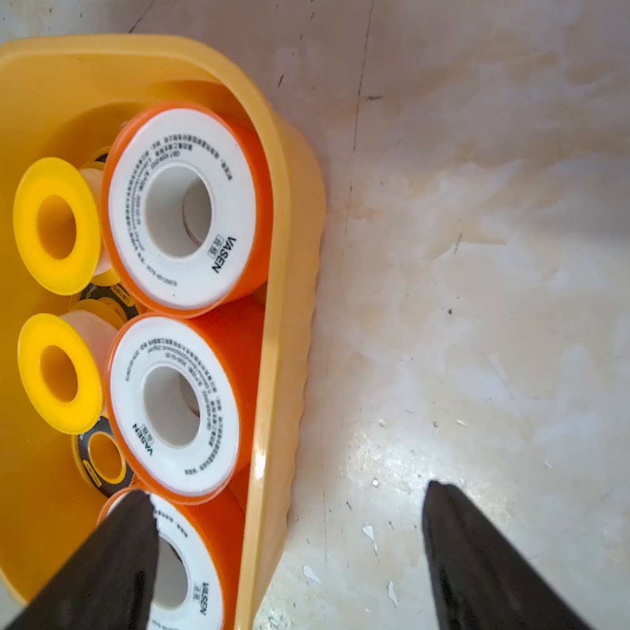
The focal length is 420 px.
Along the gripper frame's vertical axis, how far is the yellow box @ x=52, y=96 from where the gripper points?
up by 7.0 cm
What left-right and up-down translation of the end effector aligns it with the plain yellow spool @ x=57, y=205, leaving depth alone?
left by 11.4 cm / up by 2.6 cm
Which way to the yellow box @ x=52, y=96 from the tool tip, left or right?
left
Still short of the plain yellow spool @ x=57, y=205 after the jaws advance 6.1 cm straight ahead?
yes
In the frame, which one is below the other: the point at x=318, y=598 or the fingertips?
the point at x=318, y=598
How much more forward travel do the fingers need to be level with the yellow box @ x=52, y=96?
13.8 cm
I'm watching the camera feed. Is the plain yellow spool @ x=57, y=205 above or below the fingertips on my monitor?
above
